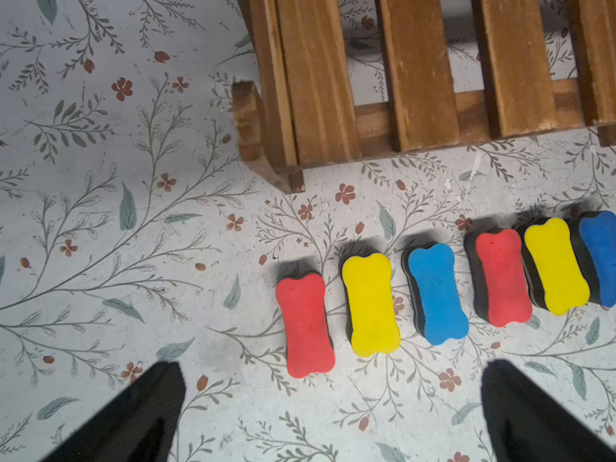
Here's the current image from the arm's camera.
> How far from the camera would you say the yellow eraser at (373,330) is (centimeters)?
~24.0 cm.
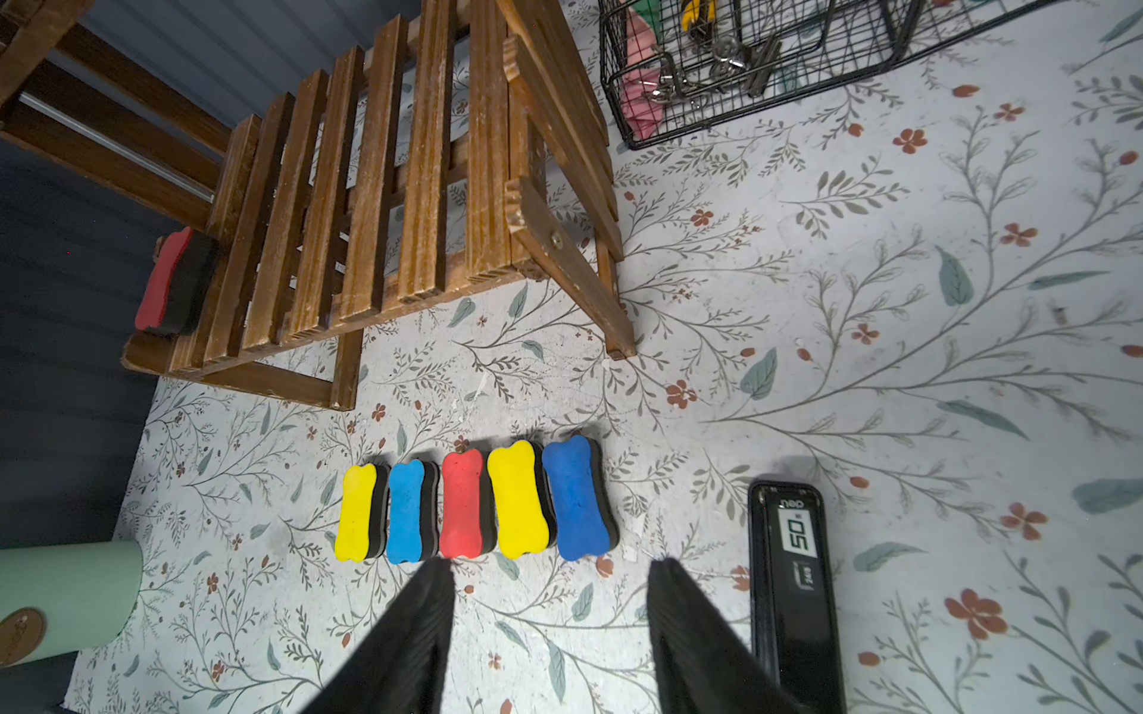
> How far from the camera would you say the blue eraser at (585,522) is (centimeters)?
~25.4 cm.
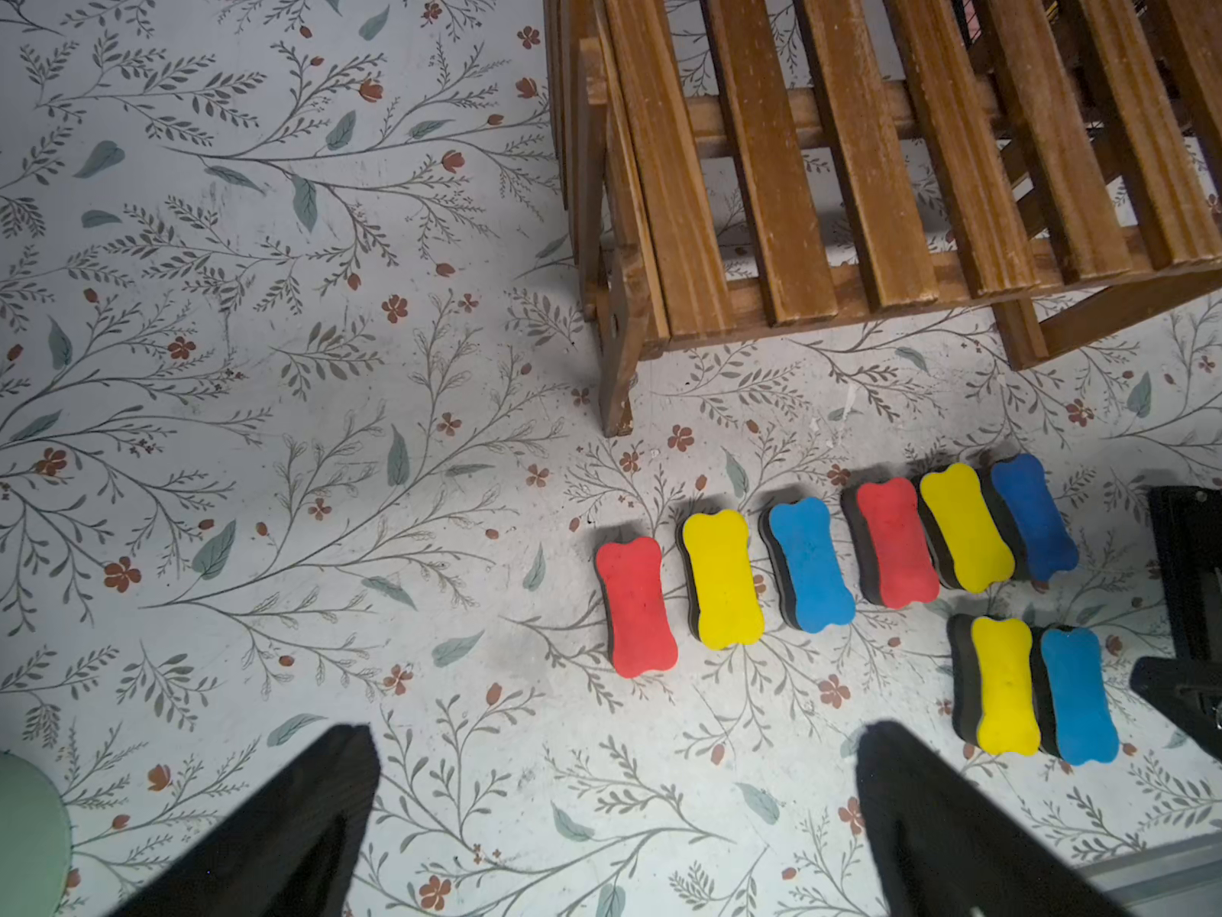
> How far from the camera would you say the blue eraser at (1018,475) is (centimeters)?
~31.4 cm.
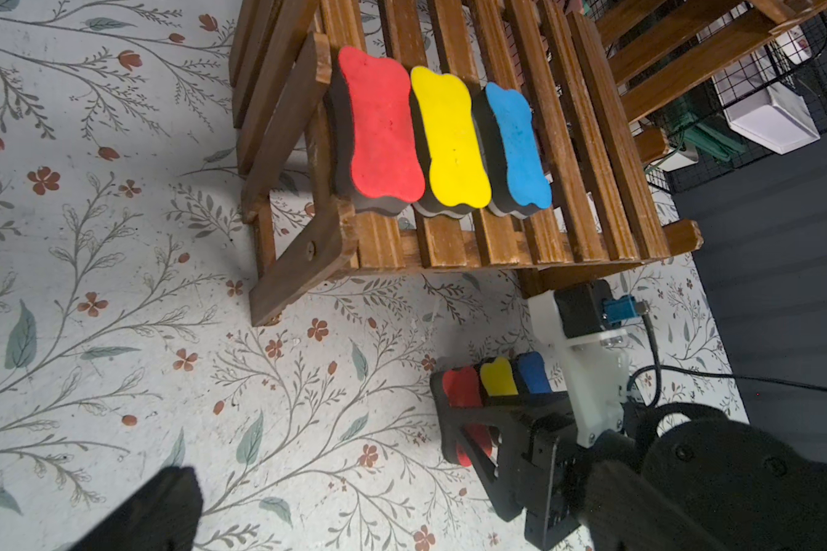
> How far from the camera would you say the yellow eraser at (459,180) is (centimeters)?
~19.8 cm.
